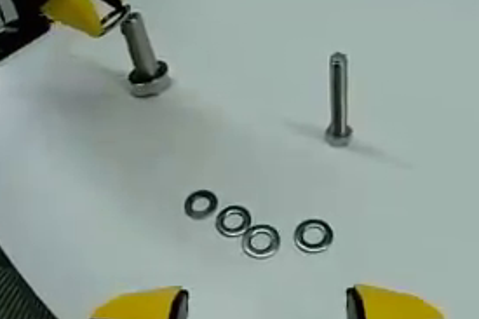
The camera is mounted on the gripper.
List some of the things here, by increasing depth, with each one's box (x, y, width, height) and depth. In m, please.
- metal bolt: [326, 52, 26, 94]; 0.226 m
- metal bolt: [120, 12, 51, 86]; 0.295 m

